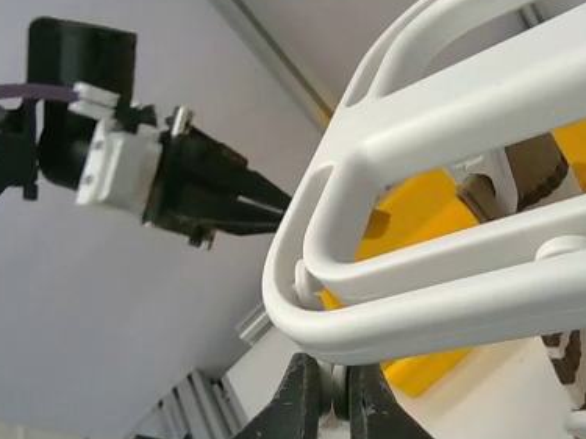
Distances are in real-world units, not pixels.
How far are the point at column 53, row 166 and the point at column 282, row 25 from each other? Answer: About 42.5 cm
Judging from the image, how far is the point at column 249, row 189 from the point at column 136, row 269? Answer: About 45.1 cm
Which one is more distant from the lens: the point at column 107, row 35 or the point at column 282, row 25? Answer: The point at column 282, row 25
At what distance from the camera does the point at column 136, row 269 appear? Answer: About 84.5 cm
